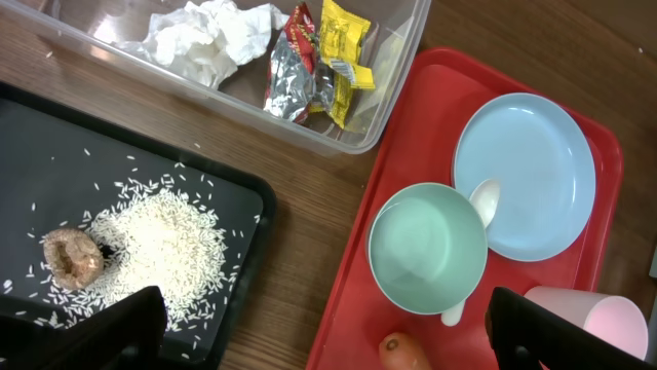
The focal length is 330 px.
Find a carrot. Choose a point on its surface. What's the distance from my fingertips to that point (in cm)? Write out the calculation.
Where the fingertips would meet: at (325, 303), depth ~ 9.5 cm
Carrot: at (404, 347), depth ~ 30.8 cm
Ahead = object depth - fingertip depth = 30.8 - 9.5 = 21.3 cm
Right of the fingertips ~ 7.1 cm
Down from the fingertips ~ 11.7 cm
Straight-line distance = sqrt(ahead**2 + right**2 + down**2) = sqrt(21.3**2 + 7.1**2 + 11.7**2) = 25.3 cm
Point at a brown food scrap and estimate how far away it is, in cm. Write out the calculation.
Position in the image: (74, 256)
Edges: (59, 230), (87, 285)
Apparent span = sqrt((87 - 59)**2 + (285 - 230)**2) = 62 px
Physical span ~ 4.8 cm
Depth = focal length * physical span / apparent span = 330 * 4.8 / 62 = 25.5 cm
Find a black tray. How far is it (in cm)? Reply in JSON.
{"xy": [51, 174], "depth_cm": 28.2}
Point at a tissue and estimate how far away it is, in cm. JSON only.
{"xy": [208, 37], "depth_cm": 26.4}
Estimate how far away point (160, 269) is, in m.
0.294
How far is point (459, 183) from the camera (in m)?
0.363
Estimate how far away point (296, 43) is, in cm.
28.8
